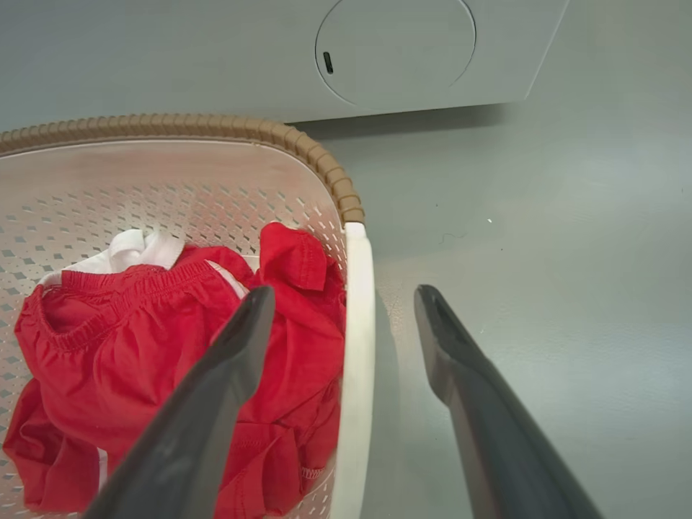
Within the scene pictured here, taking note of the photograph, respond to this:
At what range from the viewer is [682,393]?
0.229 meters

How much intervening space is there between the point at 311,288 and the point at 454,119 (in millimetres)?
216

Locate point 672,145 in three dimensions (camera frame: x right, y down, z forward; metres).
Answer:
(0.280, -0.098, 0.294)

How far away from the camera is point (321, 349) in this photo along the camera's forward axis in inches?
9.43

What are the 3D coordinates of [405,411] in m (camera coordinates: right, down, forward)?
(0.045, 0.113, 0.256)

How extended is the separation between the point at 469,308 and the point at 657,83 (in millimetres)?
278

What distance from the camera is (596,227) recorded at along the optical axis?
280 millimetres

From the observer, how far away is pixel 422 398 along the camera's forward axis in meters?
0.256

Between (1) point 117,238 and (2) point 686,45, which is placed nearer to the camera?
(1) point 117,238

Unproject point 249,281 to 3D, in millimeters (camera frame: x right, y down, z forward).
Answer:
(-71, 17, 265)

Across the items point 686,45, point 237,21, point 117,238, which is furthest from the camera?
point 686,45

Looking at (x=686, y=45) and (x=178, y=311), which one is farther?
(x=686, y=45)

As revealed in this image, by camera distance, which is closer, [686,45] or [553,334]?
[553,334]

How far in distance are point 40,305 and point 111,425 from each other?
4.08 inches

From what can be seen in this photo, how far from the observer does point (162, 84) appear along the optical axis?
0.284 meters

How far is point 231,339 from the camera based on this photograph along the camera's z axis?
0.305 ft

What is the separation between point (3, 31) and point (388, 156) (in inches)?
11.31

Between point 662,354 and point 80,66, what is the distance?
1.548 feet

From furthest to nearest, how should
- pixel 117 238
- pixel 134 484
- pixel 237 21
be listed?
pixel 117 238, pixel 237 21, pixel 134 484

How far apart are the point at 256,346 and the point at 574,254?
275mm

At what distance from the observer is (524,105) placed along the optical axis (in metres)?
0.330

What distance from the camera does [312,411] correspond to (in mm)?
229

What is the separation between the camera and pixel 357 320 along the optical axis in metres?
0.125
